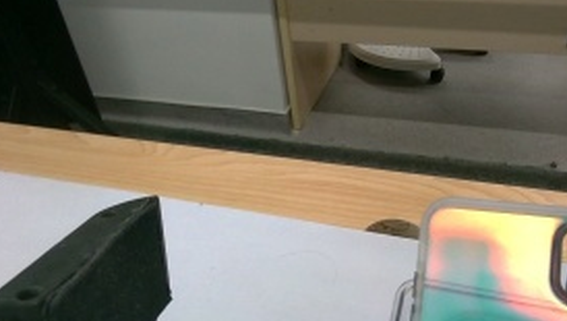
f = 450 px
Tell me the distance from the viewpoint to the surface at x=69, y=228. Report lengths in mm.
351 millimeters

Please report the distance between the lens and the surface at x=34, y=67. Report lengths in mm.
1415 millimeters

Estimate, in the real 3D scene, the distance from the surface at x=282, y=284 to the surface at x=348, y=282. Report lengths in mm.
42 millimeters

How much distance lies between the surface at x=321, y=110 and the surface at x=69, y=228, point to point? Report lengths in mm.
1418 millimeters

